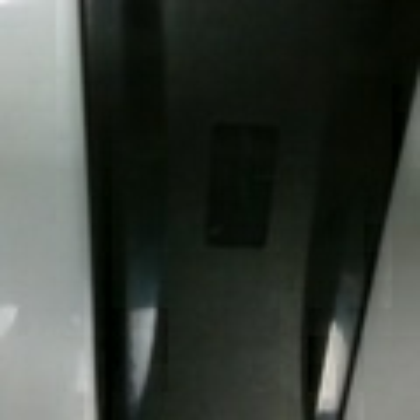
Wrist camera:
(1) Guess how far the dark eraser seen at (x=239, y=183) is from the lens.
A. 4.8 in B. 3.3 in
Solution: B
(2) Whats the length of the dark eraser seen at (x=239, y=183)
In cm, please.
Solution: 2.0 cm.
